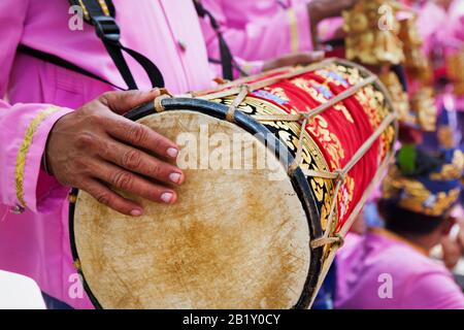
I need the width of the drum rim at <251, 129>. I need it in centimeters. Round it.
~29 cm

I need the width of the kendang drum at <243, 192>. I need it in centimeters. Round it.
~30 cm

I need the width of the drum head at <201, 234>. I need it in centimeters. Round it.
~29 cm

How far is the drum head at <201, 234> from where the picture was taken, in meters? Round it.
~1.18 m

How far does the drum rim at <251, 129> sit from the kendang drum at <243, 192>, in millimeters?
~80 mm

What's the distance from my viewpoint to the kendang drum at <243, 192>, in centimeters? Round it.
~115 cm

